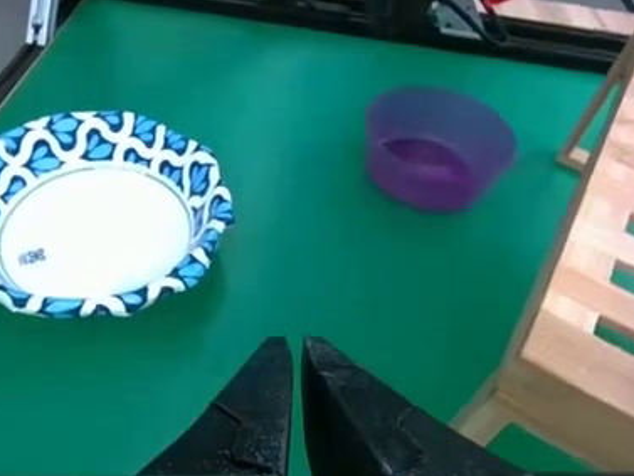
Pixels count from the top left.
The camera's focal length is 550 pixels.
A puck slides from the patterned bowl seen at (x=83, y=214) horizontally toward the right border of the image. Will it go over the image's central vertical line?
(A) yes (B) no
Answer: (A) yes
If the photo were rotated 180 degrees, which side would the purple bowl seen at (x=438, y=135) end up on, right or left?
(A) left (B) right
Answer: (A) left
